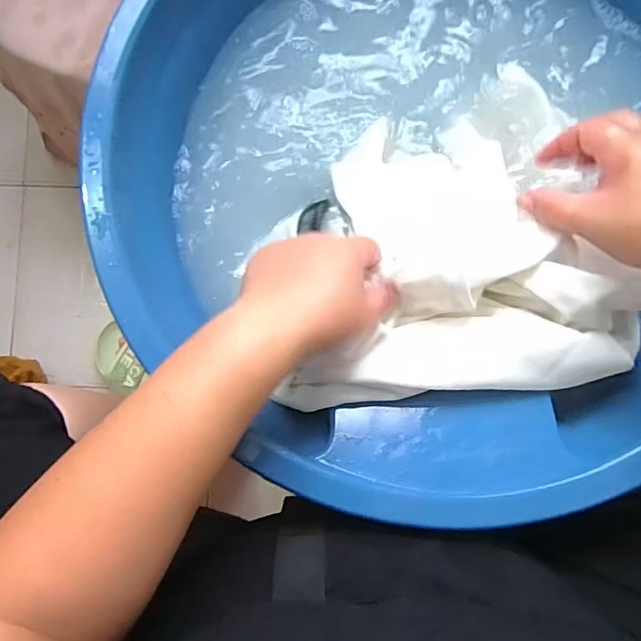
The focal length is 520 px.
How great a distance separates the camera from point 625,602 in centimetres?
37.5

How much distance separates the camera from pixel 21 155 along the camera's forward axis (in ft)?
2.58

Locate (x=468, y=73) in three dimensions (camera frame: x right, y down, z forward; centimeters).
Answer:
(11.7, -19.8, 46.0)

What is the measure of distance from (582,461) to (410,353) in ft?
0.42

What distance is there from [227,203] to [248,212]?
0.02 m

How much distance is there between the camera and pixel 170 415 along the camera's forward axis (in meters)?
0.25

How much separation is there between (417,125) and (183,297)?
23.4 centimetres

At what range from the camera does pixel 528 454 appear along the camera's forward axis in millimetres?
351

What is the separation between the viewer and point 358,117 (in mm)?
445

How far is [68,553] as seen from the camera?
0.22 m

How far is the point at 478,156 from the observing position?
44.9 cm

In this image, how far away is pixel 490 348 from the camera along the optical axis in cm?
36.8

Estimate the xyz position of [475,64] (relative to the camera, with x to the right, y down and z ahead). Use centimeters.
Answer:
(12.2, -20.5, 46.1)

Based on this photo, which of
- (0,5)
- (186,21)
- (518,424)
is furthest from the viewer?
(0,5)

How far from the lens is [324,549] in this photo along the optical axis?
1.057 ft

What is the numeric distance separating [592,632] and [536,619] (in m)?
0.03

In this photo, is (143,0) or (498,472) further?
(143,0)

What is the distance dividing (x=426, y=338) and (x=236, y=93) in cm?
25.8

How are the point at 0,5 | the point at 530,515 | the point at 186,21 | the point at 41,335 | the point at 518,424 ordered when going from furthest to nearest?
the point at 41,335, the point at 0,5, the point at 186,21, the point at 518,424, the point at 530,515

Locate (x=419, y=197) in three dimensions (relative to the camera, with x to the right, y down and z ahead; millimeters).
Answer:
(76, -95, 436)

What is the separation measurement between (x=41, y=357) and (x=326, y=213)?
0.55 meters

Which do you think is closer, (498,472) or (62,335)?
(498,472)

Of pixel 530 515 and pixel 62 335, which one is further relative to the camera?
pixel 62 335
